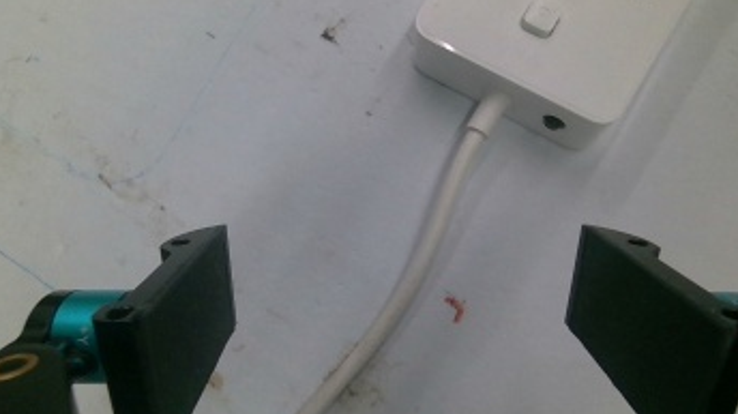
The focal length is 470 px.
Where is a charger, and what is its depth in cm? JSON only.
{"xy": [558, 50], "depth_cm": 17.1}
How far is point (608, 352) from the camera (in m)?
0.096
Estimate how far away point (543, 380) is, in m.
0.187
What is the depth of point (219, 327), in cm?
10.7
